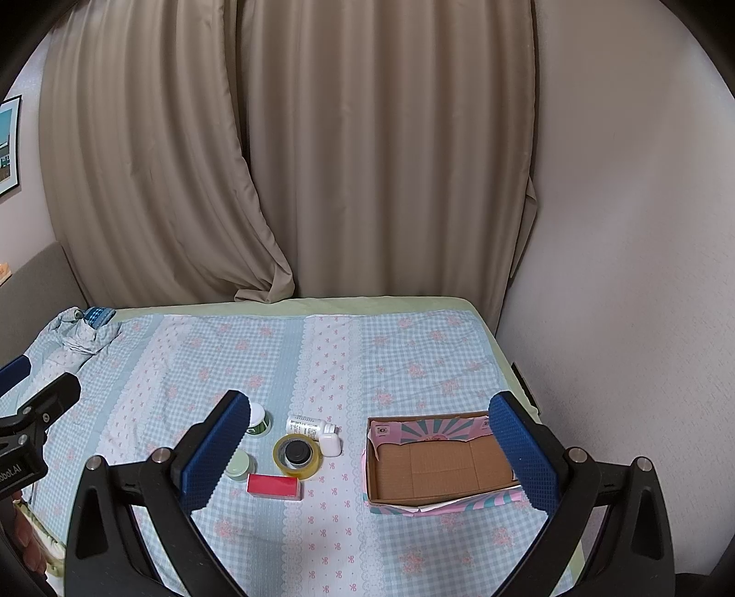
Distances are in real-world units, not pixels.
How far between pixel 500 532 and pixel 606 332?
562mm

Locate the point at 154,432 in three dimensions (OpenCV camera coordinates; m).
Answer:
(-0.532, 0.296, 0.505)

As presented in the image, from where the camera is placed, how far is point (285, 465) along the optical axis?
0.477 metres

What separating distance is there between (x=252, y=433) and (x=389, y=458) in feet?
0.986

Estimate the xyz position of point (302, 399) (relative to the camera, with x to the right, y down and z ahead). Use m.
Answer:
(-0.157, 0.206, 0.638)

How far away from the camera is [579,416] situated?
0.617m

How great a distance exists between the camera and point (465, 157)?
779mm

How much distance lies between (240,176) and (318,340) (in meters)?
0.510

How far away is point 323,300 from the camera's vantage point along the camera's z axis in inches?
38.54

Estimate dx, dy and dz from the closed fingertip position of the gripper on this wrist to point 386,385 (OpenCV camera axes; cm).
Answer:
(4.5, 14.0, 54.1)

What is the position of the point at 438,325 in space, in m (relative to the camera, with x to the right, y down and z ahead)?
(0.213, 0.036, 0.831)

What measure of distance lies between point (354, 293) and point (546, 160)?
0.884 metres

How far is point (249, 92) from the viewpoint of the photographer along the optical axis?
0.524 metres

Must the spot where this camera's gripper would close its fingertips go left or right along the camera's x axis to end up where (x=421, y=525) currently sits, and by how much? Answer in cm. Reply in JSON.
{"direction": "right", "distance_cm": 9.8}

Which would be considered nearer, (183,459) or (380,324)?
(183,459)

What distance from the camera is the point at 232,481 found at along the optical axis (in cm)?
45.5

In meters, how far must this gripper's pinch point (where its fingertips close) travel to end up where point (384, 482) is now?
0.443

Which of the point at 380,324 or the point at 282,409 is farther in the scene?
the point at 380,324

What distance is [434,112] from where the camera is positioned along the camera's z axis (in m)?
0.656

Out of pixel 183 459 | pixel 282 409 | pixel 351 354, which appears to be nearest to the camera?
pixel 183 459

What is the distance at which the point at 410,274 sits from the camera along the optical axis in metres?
1.029

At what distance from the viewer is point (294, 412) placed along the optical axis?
0.608 metres

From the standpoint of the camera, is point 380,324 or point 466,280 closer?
point 380,324

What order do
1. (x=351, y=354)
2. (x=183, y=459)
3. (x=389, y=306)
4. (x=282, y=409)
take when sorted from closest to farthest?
1. (x=183, y=459)
2. (x=282, y=409)
3. (x=351, y=354)
4. (x=389, y=306)

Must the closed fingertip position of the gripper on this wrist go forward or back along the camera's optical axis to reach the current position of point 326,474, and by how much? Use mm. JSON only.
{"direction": "forward", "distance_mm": 367}

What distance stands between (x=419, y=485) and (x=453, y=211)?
2.735 ft

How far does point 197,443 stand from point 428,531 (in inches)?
20.44
